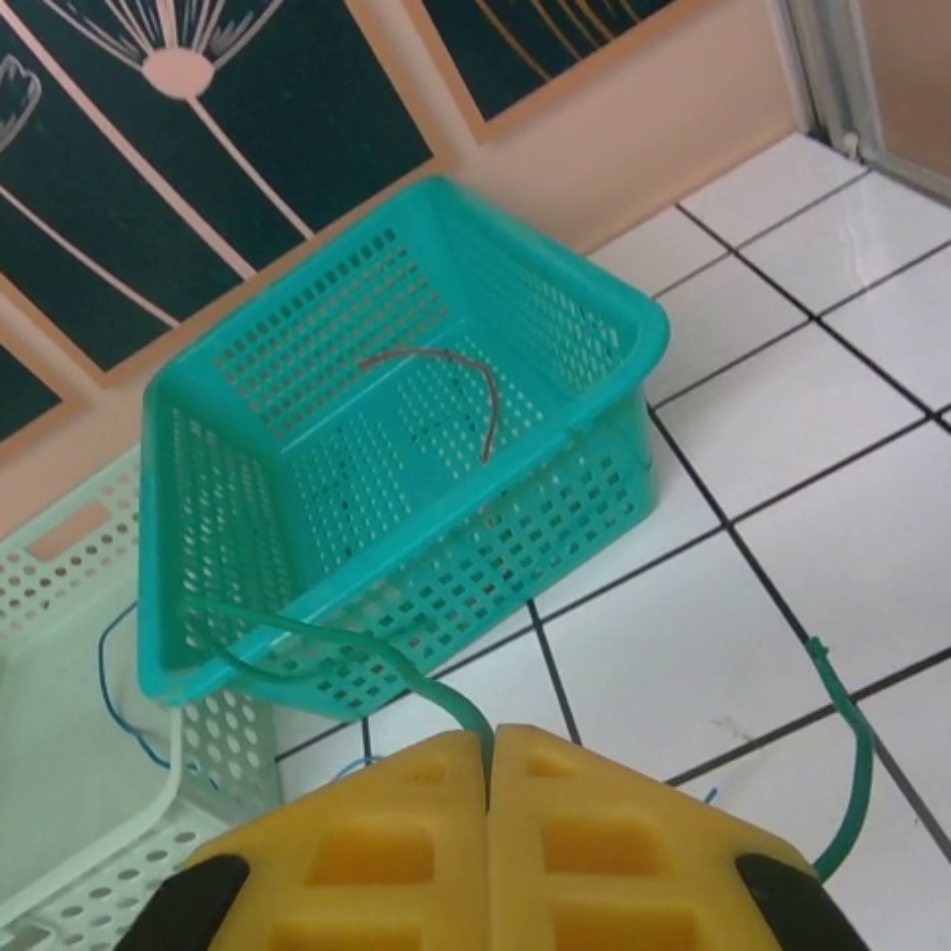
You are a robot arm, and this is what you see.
> The teal basket at (x=323, y=490) stays where it is. Does the light green basket at (x=6, y=821) need to be moved left or right to reach it?
(A) left
(B) right
B
> Is the teal basket at (x=323, y=490) skinnier than 50 cm?
(A) No
(B) Yes
B
> Direction in the image for moving the light green basket at (x=6, y=821) to the teal basket at (x=323, y=490)? Select up or down.
(A) up
(B) down
A
